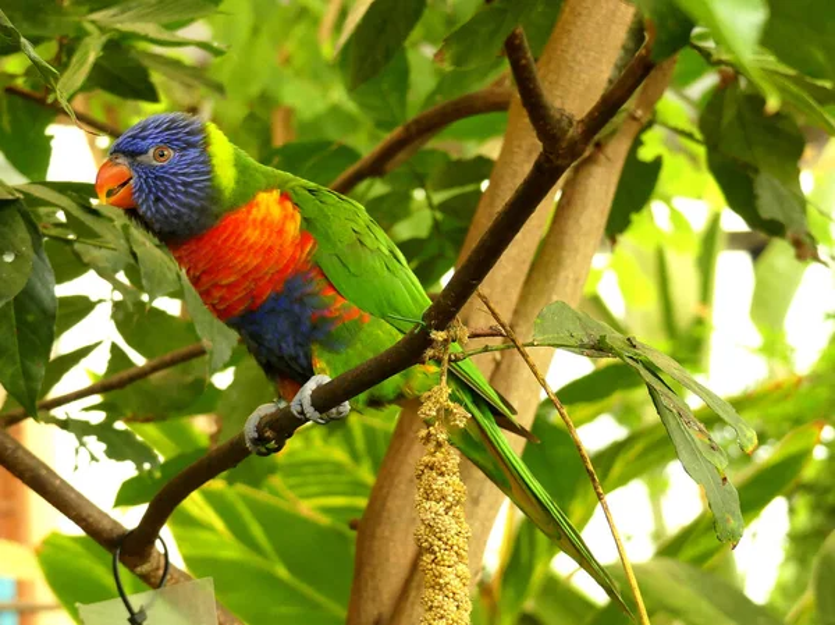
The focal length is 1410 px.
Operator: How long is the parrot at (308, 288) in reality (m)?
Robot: It comes to about 0.255 metres.
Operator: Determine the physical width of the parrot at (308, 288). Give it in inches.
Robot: Approximately 3.6 inches.
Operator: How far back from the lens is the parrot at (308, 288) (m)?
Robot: Estimated at 0.518 metres.
